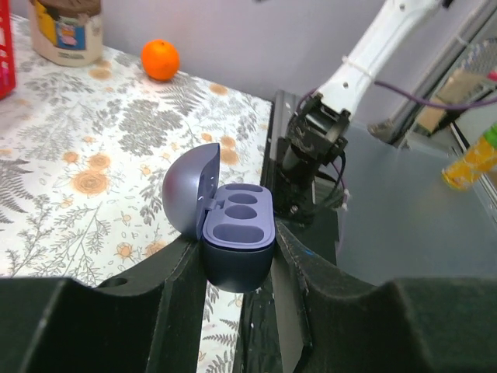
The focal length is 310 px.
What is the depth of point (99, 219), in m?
0.382
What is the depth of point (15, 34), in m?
0.591
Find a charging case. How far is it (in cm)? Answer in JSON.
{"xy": [230, 217], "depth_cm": 11.8}
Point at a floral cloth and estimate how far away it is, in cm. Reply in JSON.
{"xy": [92, 135], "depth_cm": 47.2}
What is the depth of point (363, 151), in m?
0.677
